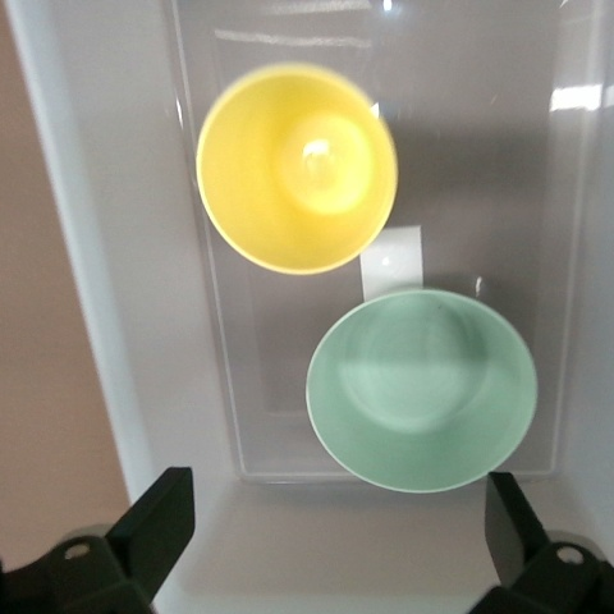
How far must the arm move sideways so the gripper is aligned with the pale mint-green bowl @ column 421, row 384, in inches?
1.6 inches to the right, more or less.
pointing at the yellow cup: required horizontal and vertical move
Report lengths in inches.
It needs 1.2 inches to the left and 5.2 inches up.
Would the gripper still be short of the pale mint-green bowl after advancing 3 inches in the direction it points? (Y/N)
Y
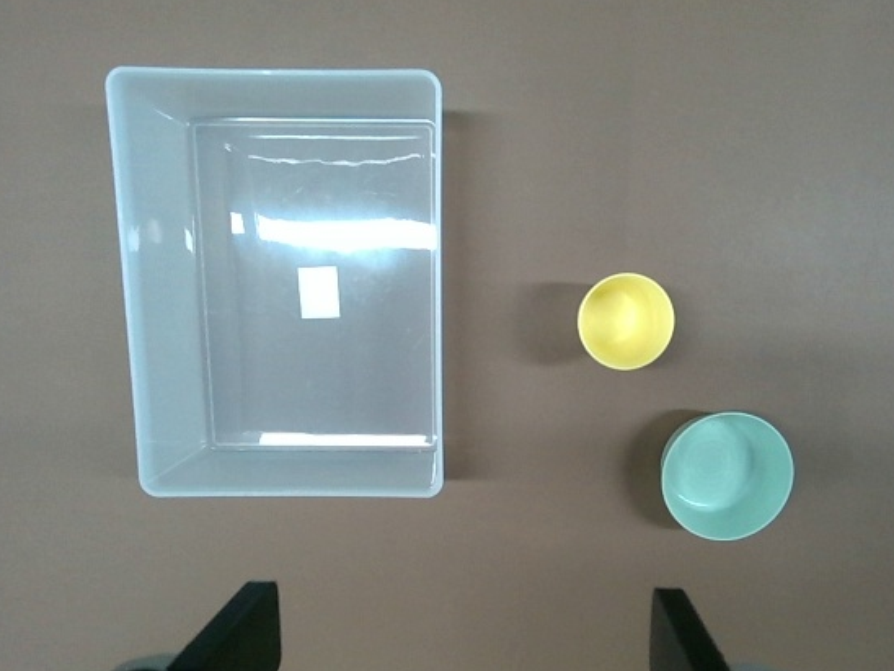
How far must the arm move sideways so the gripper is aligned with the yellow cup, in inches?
4.7 inches to the right, more or less.
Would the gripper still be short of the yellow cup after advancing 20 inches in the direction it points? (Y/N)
N
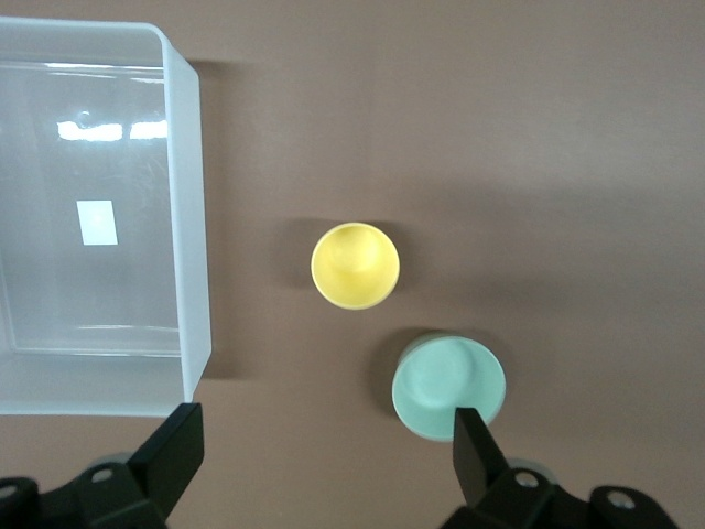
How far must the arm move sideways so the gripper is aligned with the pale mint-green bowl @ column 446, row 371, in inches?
4.5 inches to the right, more or less.
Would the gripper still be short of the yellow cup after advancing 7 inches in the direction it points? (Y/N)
Y
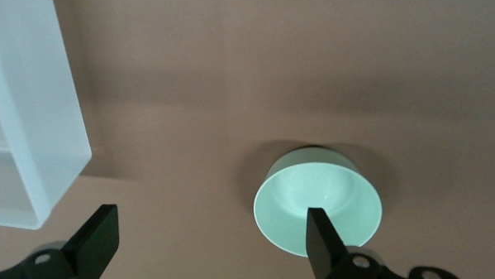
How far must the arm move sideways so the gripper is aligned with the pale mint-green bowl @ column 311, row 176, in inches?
3.7 inches to the right, more or less.
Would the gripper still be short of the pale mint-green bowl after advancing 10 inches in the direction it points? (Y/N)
N
